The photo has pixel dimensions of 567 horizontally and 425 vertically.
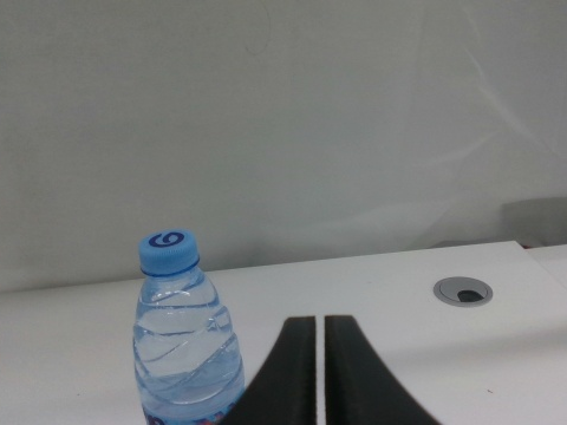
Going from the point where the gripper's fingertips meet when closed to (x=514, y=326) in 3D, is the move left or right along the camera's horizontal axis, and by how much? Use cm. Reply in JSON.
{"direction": "right", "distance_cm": 19.3}

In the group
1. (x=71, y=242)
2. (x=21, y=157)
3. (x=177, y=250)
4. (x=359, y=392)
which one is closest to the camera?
(x=359, y=392)

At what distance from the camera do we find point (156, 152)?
0.568 meters

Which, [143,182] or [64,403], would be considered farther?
[143,182]

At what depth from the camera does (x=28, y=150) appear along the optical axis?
549 mm

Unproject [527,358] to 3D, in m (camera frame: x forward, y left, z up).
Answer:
(0.423, -0.195, -0.117)

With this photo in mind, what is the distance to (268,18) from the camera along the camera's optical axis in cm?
52.9

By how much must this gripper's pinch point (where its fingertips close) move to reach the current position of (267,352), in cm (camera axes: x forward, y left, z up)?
(34.6, 2.4, -8.9)

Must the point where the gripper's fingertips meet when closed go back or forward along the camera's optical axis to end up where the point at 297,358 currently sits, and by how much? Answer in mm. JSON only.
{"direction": "back", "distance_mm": 24}

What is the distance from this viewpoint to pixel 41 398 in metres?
0.432

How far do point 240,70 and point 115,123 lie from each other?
0.139 m

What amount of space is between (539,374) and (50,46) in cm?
51.3

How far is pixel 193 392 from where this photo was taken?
29.3 cm

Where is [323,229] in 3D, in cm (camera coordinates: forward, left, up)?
(63.2, -4.7, -2.0)

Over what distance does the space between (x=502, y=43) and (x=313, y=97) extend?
0.214m

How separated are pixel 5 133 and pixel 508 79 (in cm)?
53.5

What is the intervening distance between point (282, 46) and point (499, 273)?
1.078 ft

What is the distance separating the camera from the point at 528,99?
1.995 feet

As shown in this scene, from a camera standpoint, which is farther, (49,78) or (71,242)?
(71,242)

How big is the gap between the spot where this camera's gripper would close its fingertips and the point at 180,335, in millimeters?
183

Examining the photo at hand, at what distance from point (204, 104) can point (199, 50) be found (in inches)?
2.12

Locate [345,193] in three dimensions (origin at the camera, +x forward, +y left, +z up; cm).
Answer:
(61.8, -7.2, 2.3)

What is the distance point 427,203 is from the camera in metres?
0.639

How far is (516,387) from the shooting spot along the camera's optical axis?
392 mm

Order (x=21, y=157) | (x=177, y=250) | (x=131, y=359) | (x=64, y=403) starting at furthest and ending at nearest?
(x=21, y=157), (x=131, y=359), (x=64, y=403), (x=177, y=250)

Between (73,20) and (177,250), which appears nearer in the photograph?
(177,250)

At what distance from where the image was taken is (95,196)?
57.6 centimetres
